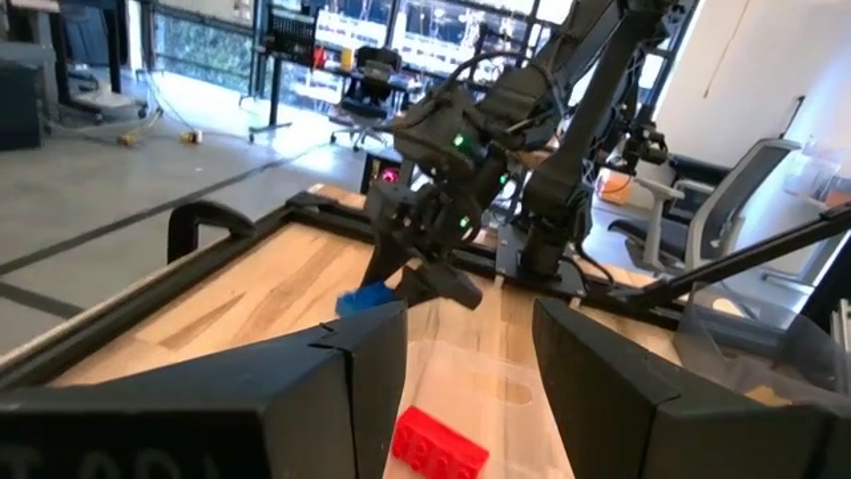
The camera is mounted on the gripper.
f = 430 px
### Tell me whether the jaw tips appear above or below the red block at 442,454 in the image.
In the image, the jaw tips are above the red block at 442,454.

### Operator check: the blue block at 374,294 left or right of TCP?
That's left.

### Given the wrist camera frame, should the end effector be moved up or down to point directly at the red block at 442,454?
In the picture, down.

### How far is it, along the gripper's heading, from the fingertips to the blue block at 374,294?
It's 313mm.

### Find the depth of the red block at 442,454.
About 283mm.

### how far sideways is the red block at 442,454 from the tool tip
It comes to 3mm left.

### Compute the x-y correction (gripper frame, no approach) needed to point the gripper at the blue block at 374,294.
Move 70mm left and 151mm down.

